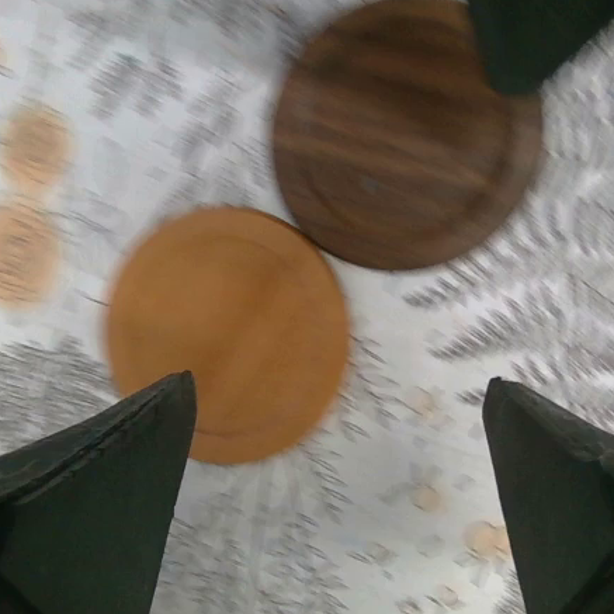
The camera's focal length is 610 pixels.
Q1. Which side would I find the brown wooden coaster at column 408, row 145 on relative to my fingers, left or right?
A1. right

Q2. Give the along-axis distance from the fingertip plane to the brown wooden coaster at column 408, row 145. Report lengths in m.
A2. 0.087

